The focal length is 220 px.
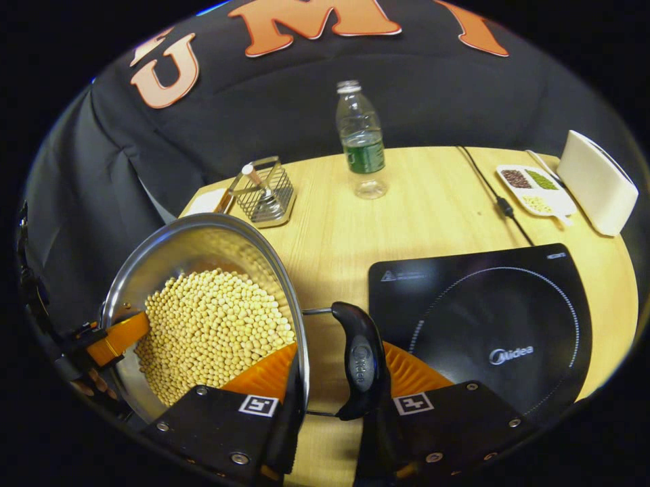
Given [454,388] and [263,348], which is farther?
[263,348]

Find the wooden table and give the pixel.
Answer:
[433, 210]

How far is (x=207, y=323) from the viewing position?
0.612 ft

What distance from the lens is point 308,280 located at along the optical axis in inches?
10.07

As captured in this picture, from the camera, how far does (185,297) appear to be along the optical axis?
20.9 centimetres

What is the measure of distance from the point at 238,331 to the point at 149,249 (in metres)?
0.147

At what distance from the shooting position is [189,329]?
7.35 inches

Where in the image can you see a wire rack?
[262,194]

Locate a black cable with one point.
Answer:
[493, 195]

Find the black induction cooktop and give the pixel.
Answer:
[488, 325]

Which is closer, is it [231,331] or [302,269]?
[231,331]

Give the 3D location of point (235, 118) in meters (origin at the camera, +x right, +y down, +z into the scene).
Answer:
(-0.227, -0.356, 0.422)

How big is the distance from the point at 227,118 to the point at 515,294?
66.2 cm

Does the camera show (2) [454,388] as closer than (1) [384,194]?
Yes

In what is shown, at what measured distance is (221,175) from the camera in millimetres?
591

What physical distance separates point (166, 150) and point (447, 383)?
803mm

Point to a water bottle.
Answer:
(362, 138)

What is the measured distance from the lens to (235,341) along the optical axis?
6.84 inches

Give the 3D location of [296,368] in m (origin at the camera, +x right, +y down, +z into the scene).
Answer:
(-0.016, 0.077, 0.098)

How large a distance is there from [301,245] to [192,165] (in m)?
0.542

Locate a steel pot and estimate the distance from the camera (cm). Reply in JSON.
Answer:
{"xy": [203, 237], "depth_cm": 19.1}

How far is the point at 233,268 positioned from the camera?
21.3 cm

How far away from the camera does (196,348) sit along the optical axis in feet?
0.571
